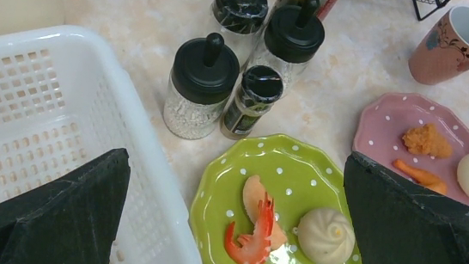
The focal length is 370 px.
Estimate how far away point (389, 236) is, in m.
0.106
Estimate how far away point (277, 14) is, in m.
0.399
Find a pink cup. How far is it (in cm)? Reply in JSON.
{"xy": [463, 44], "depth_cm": 46.4}
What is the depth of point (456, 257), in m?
0.074
